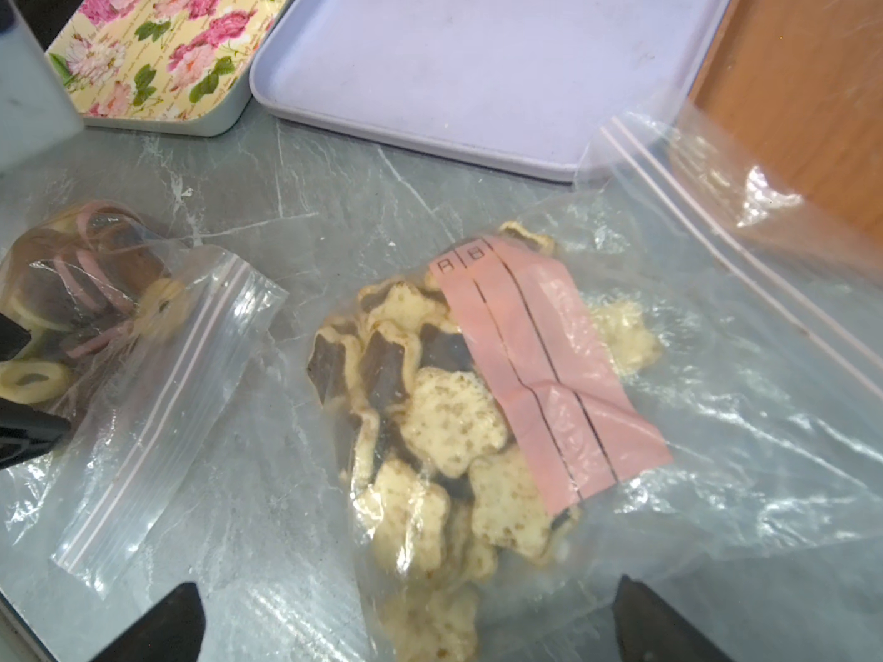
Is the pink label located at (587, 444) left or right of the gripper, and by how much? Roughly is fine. Right by 0.05 m
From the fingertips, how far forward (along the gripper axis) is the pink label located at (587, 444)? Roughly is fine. 0.03 m
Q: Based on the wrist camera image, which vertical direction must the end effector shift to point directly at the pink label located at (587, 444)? Up
